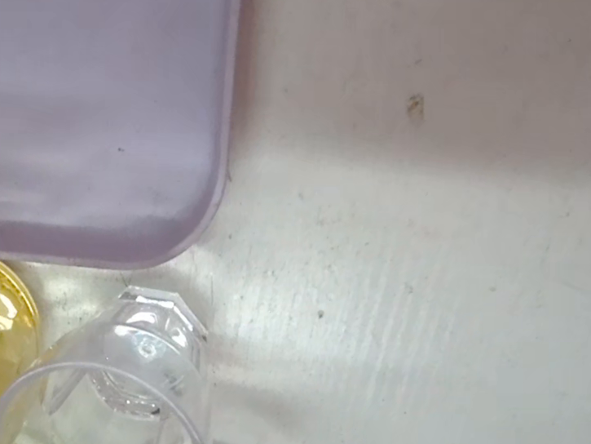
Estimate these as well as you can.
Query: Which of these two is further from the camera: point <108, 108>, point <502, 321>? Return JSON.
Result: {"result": "point <502, 321>"}
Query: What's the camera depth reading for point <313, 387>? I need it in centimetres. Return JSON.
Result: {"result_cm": 20.8}
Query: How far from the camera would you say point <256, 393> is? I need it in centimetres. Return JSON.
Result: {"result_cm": 20.8}
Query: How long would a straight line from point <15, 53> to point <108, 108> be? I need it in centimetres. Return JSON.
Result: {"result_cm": 3.4}
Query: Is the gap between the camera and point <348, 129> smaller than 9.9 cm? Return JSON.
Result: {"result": false}
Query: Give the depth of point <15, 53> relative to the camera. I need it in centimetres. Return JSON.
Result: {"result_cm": 16.9}
